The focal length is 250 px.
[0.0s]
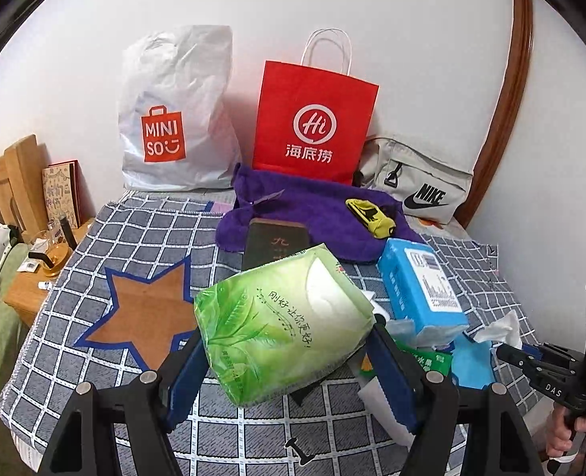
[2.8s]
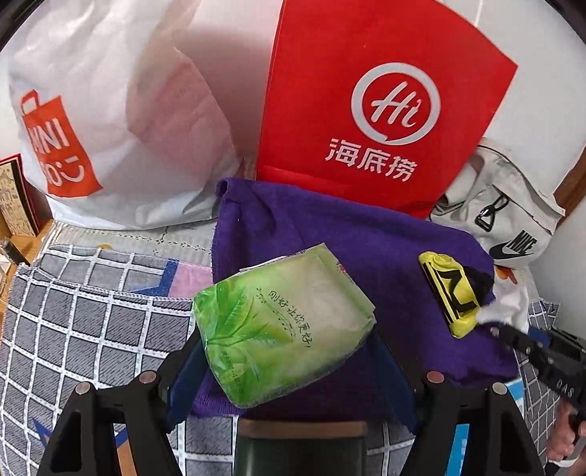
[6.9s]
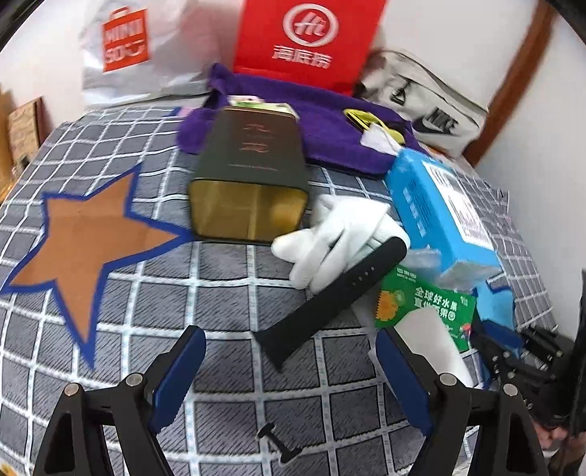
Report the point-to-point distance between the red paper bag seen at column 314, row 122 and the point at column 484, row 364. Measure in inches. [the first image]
approx 20.6 inches
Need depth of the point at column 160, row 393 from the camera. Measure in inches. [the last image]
Approximately 2.3 inches.
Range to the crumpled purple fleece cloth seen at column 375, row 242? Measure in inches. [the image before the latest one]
The crumpled purple fleece cloth seen at column 375, row 242 sits about 10.9 inches away.
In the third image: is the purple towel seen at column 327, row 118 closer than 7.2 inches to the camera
no
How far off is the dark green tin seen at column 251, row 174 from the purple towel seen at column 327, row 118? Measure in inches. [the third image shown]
11.2 inches or so.
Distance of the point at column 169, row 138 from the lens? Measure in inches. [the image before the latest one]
Looks like 6.0 inches.
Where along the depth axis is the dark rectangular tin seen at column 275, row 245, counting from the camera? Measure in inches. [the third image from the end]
Its depth is about 11.1 inches.
